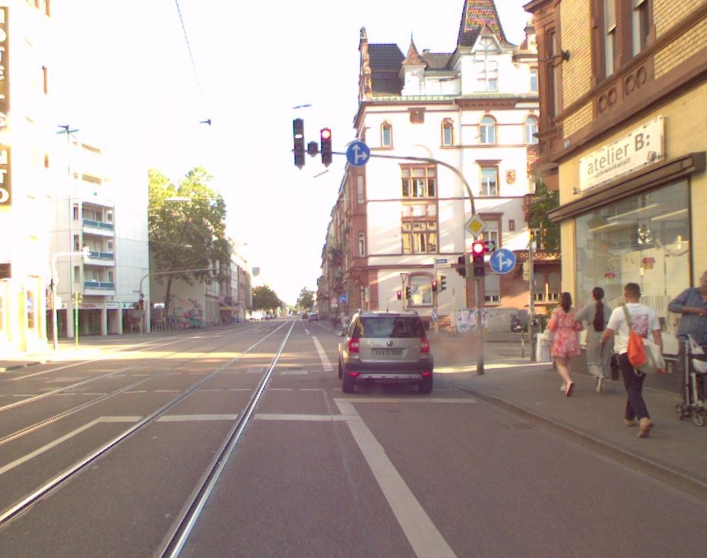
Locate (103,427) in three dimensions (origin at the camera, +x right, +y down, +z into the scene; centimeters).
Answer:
(-364, 214, 912)

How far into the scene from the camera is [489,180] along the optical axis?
50.0 meters

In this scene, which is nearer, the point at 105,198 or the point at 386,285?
the point at 386,285

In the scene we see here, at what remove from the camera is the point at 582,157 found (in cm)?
1365

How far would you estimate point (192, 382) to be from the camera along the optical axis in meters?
15.4

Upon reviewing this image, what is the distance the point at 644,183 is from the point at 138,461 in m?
8.71

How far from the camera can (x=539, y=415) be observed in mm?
9557

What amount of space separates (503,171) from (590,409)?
42.0 m

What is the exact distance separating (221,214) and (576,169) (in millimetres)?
66884

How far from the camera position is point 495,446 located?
799 centimetres

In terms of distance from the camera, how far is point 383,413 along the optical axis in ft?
34.3

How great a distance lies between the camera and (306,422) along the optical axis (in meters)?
9.38

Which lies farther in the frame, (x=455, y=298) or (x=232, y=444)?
(x=455, y=298)

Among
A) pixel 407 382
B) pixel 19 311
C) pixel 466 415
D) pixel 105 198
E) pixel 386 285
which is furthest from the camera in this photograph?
pixel 105 198

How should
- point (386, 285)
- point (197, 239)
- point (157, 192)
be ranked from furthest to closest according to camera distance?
point (197, 239)
point (157, 192)
point (386, 285)

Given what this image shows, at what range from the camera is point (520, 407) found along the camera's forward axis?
1037 centimetres

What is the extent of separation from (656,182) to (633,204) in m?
3.22

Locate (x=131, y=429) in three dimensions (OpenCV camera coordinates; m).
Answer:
(-3.16, 2.09, 8.92)

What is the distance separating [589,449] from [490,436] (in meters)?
1.22

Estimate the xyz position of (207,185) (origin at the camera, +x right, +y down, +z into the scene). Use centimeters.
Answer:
(-1731, -1065, 7598)

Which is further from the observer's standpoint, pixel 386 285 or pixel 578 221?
pixel 386 285

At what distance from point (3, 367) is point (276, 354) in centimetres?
989

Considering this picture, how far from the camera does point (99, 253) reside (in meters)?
58.7
